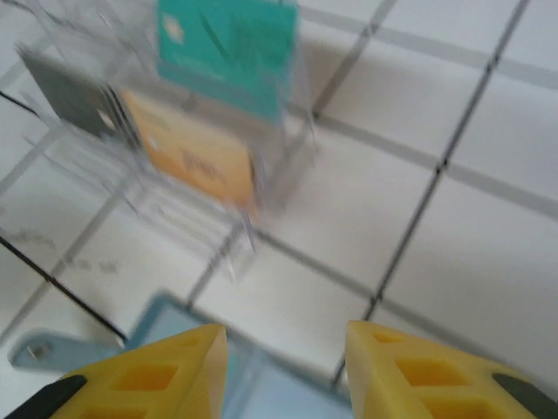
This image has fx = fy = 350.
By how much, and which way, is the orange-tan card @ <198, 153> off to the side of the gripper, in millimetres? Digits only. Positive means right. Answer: -47
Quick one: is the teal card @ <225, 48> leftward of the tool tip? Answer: yes
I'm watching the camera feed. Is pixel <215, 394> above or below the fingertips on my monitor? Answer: below
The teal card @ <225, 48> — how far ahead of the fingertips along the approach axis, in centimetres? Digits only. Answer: 12.5
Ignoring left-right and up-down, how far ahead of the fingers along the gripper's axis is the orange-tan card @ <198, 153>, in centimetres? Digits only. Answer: 11.7
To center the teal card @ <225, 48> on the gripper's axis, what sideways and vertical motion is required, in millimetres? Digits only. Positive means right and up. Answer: -30, 69
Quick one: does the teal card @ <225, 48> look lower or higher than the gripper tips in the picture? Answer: higher
